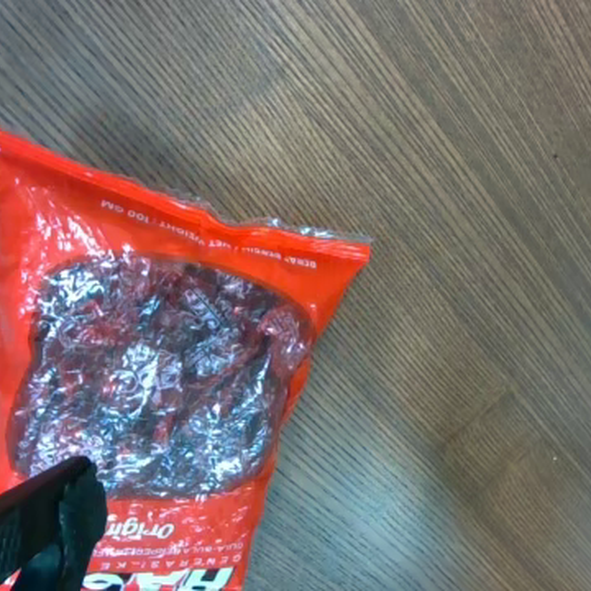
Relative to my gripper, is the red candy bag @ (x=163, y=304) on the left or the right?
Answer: left
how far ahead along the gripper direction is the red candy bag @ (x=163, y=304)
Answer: about 6.3 cm
